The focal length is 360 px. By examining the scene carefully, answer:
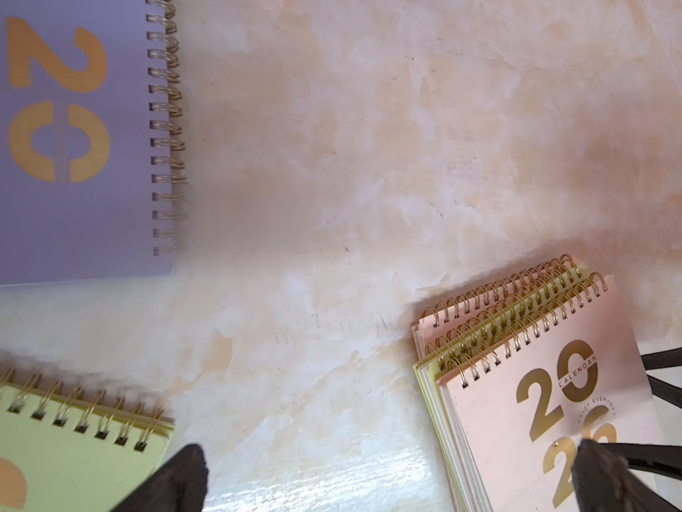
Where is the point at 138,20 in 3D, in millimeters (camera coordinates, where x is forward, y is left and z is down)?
(190, 98, -108)

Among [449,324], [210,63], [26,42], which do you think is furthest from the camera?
[449,324]

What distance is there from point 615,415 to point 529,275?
102mm

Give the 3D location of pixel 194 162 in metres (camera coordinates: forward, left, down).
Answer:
(0.205, 0.077, -0.047)

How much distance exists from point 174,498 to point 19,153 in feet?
0.533

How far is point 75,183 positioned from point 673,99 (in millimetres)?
485

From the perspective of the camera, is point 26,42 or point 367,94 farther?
point 367,94

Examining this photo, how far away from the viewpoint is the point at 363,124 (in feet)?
0.763

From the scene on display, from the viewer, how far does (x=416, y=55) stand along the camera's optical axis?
24.6 cm

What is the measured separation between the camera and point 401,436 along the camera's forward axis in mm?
226

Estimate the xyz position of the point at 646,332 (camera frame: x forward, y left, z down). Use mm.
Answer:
(292, -274, 64)

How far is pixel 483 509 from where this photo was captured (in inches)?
7.76

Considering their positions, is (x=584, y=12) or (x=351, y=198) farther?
(x=584, y=12)

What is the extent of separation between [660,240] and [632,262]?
0.045 metres

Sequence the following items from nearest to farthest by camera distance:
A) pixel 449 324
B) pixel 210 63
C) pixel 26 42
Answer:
pixel 26 42
pixel 210 63
pixel 449 324

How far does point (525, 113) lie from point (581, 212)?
0.091 m

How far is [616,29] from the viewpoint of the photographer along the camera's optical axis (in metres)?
0.304

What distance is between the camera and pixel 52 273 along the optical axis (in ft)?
0.573

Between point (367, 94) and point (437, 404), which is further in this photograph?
point (367, 94)

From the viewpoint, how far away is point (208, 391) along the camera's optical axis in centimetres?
20.1

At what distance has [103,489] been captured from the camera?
0.603 ft

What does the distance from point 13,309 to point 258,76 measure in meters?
0.161

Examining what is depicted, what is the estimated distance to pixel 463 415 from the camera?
19.1 cm
